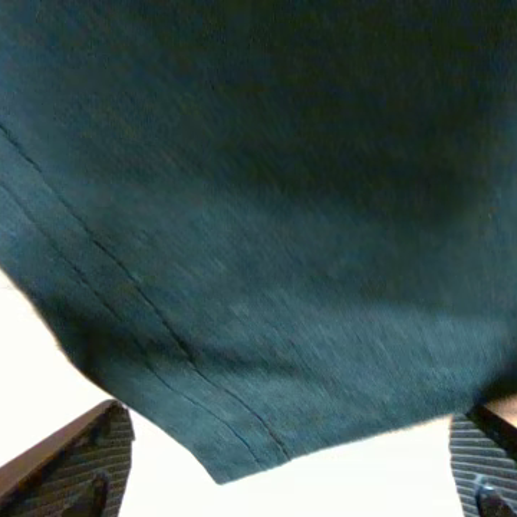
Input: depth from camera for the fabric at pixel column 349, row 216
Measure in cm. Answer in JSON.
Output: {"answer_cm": 7.3}
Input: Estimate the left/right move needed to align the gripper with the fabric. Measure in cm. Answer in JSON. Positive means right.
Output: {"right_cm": 1.0}
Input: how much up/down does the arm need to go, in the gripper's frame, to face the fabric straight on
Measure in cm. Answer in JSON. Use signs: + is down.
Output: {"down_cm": -4.6}
